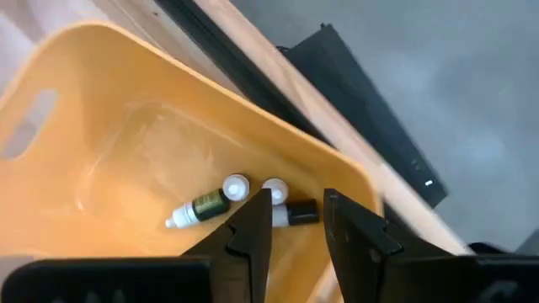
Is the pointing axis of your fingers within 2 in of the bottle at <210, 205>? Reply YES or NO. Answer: NO
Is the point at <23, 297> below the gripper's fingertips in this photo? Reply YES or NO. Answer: YES
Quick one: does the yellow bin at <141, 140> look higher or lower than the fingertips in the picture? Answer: higher
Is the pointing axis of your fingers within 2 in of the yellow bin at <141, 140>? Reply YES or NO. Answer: NO
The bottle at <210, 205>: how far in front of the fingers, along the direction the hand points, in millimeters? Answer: ~76 mm
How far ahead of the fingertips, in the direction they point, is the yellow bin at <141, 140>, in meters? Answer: ~0.108 m
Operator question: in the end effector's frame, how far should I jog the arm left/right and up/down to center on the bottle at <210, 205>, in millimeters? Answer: 56 mm left, 50 mm down
